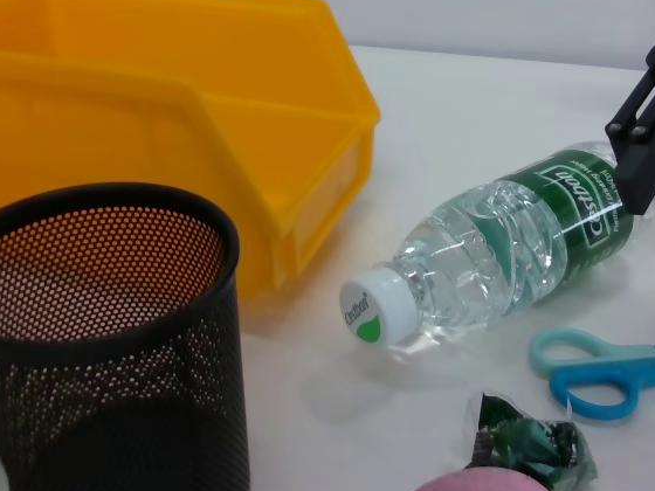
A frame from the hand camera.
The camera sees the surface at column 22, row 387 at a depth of 7.2 in.
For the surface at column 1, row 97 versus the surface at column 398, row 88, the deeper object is the surface at column 398, row 88.
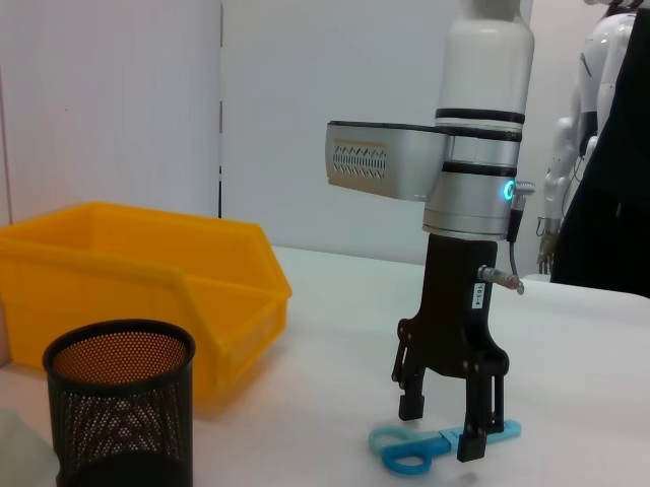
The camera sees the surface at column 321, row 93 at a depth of 33.4 in.
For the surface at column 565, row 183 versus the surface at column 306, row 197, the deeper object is the surface at column 565, row 183.
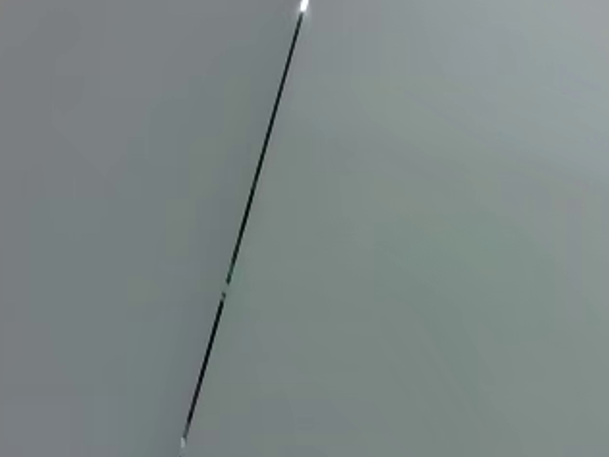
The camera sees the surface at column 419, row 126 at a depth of 35.0 in.
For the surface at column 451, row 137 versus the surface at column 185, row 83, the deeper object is the surface at column 451, row 137.
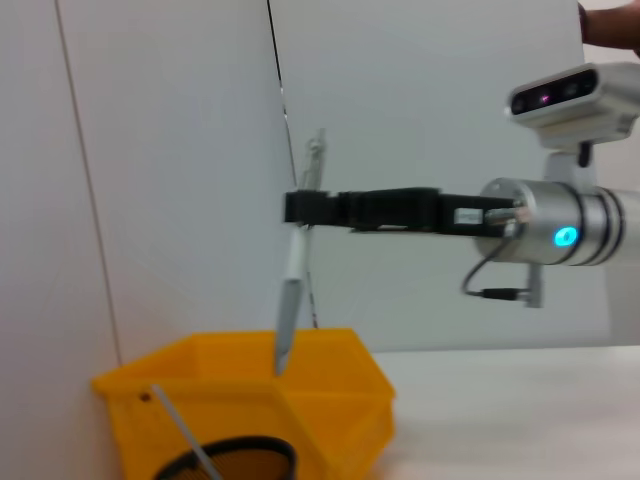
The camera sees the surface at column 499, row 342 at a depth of 32.9 in.
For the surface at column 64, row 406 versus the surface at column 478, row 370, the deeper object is the surface at column 478, row 370.
